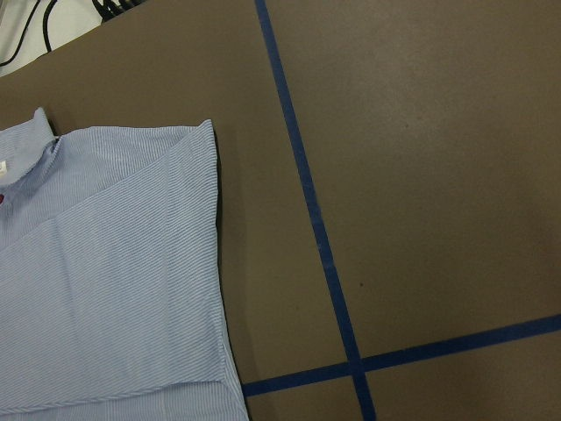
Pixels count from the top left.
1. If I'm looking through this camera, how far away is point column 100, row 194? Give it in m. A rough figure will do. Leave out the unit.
0.40
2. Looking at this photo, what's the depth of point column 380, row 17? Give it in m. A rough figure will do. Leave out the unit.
0.35
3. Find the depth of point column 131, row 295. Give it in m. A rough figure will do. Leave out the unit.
0.37
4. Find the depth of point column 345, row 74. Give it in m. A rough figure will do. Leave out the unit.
0.35
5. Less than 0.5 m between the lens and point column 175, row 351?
Yes.
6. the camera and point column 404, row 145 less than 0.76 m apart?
Yes.
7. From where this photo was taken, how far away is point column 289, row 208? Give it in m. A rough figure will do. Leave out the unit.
0.34
